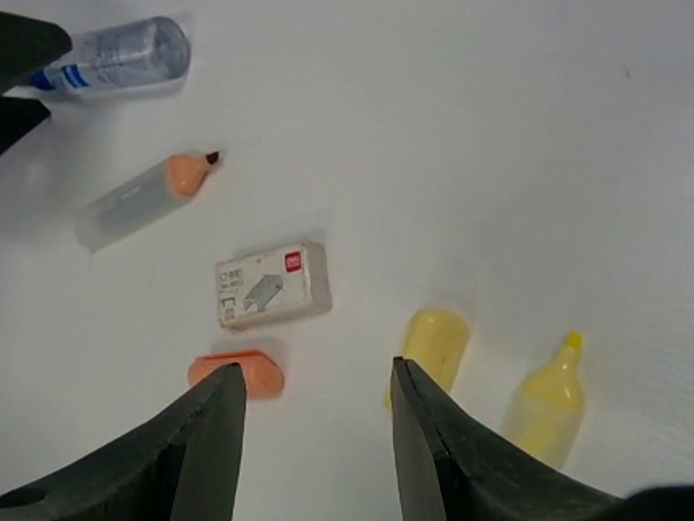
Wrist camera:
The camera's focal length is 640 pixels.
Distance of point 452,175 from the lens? 26 cm.
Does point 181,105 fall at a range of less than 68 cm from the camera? Yes.
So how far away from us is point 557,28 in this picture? 25 cm.
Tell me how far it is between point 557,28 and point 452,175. 7 cm.
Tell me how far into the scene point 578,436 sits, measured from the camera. 22 cm.
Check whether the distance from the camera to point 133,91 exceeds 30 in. No.
